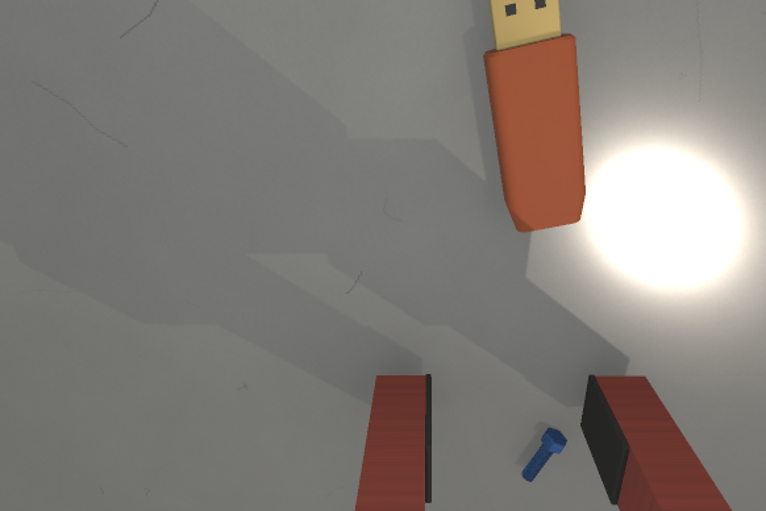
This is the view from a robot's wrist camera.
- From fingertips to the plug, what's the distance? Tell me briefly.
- Looks like 3.1 in.
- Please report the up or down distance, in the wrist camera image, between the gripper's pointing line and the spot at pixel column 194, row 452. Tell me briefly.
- The spot at pixel column 194, row 452 is 1.1 in down.
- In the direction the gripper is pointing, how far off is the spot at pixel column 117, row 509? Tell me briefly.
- Looks like 0.3 in.
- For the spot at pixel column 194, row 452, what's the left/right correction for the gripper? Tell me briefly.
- It comes to 3.7 in left.
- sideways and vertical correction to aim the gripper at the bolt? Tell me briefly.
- The offset is 0.5 in right and 0.8 in down.
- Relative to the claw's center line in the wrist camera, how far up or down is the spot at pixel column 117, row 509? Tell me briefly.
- Moving 2.2 in down aligns it.
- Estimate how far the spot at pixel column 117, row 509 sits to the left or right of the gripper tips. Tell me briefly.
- I'd say 5.0 in left.
